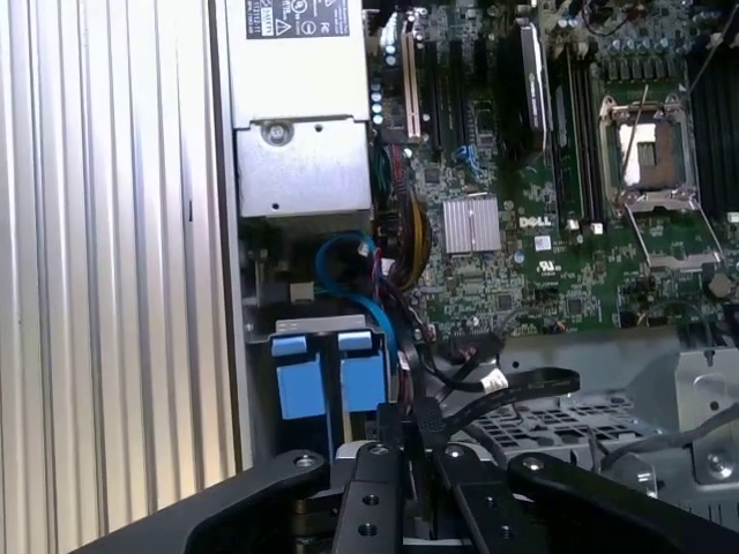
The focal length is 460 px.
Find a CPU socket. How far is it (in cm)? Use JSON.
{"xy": [644, 143], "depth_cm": 37.2}
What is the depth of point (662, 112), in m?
0.373
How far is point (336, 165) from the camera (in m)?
0.218
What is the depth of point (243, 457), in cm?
20.9
